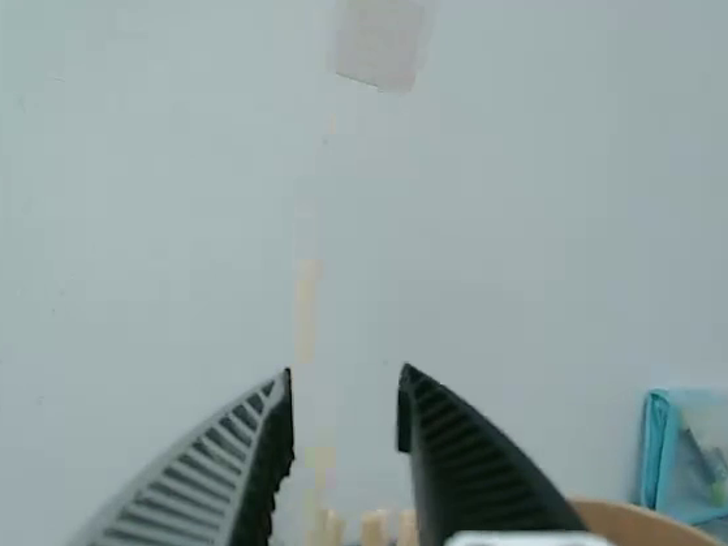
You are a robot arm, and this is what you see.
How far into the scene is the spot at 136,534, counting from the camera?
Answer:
I'd estimate 8.0 cm.
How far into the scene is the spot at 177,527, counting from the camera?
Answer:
I'd estimate 8.1 cm.
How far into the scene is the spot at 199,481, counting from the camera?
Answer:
I'd estimate 9.0 cm.
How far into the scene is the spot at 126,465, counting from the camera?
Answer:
I'd estimate 36.4 cm.
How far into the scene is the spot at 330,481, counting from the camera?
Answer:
I'd estimate 43.1 cm.
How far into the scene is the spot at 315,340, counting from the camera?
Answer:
I'd estimate 39.2 cm.
